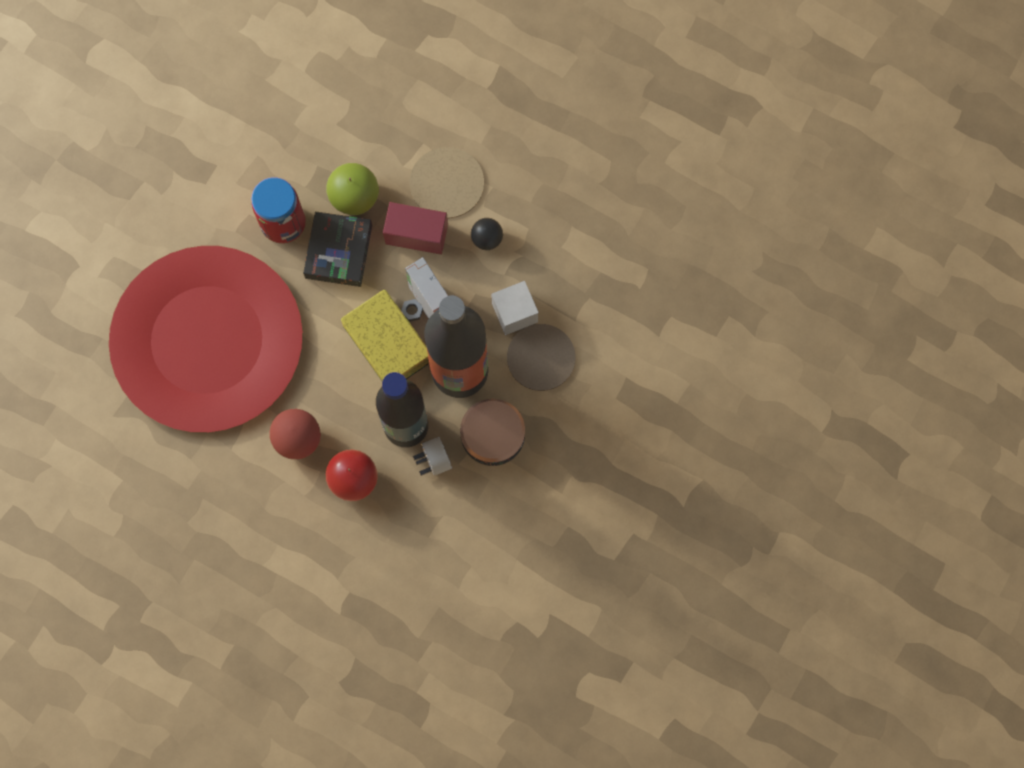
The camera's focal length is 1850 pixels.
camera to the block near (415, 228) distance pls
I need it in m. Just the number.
2.46

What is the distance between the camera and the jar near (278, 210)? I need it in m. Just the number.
2.41

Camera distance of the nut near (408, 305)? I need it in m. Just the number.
2.48

